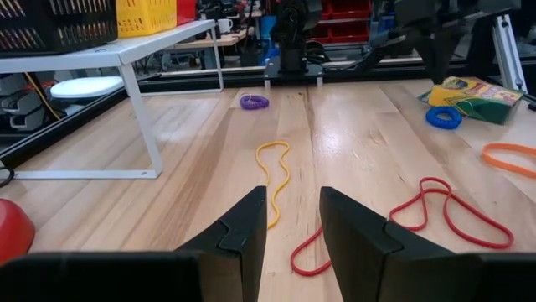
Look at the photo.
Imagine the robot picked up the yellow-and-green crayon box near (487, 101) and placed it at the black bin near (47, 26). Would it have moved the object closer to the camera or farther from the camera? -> Closer
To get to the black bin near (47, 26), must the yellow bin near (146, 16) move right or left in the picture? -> Left
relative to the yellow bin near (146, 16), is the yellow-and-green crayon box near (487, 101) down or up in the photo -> Down
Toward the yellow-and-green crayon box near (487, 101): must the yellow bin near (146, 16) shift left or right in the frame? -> Right
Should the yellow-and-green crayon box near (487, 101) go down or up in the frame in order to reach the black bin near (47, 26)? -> Up
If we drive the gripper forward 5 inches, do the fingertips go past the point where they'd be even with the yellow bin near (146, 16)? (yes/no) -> No
